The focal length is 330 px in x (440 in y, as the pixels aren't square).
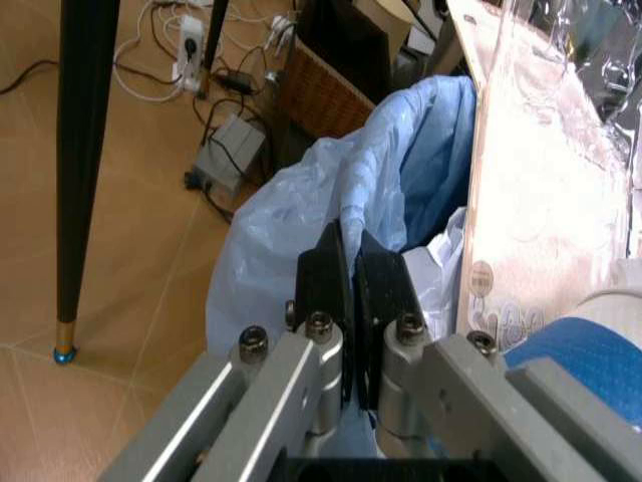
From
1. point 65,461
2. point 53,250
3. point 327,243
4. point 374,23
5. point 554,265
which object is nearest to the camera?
point 327,243

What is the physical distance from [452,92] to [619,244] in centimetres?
11.1

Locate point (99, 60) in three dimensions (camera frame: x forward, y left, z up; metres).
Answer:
(0.332, 0.226, 0.140)

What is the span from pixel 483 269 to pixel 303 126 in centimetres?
93.6

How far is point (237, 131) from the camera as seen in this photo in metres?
1.014

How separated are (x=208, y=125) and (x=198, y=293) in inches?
18.71

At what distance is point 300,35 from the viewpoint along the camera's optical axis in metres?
0.956

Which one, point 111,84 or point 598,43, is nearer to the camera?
point 598,43

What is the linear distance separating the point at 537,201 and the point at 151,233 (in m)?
0.818

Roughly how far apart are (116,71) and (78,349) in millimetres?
700

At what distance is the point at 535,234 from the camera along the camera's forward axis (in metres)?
0.163

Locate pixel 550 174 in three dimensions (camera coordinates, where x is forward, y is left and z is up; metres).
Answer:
(0.166, -0.119, 0.026)

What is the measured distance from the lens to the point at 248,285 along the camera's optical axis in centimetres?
14.0

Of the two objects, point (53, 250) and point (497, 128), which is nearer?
point (497, 128)

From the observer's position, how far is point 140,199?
0.827 m

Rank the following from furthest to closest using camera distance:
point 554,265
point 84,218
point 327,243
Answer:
1. point 84,218
2. point 554,265
3. point 327,243

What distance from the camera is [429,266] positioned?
15.7 centimetres

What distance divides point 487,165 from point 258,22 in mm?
1600

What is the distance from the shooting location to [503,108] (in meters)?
0.161

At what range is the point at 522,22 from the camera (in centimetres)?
16.9

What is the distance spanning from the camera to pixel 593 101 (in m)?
0.173

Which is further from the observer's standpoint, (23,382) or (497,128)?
(23,382)

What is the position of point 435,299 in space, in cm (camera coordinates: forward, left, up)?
(15.6, -5.6, -2.1)
